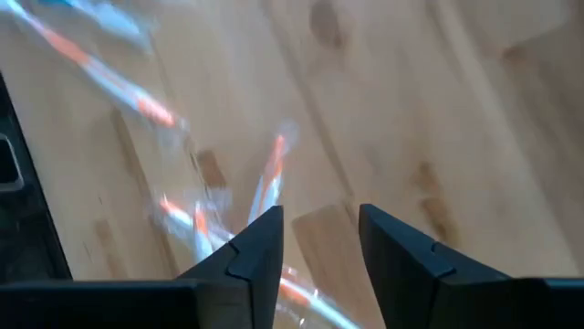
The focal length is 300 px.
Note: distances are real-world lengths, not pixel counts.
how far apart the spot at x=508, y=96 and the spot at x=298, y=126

11.3 centimeters.

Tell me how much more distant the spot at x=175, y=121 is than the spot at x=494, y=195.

4.6 centimeters.

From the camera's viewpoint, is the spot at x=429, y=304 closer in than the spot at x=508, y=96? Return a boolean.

True

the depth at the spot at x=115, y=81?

21.1 centimeters.

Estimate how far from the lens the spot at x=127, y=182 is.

21.0 centimeters.

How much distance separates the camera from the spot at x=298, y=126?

17.9 centimeters.

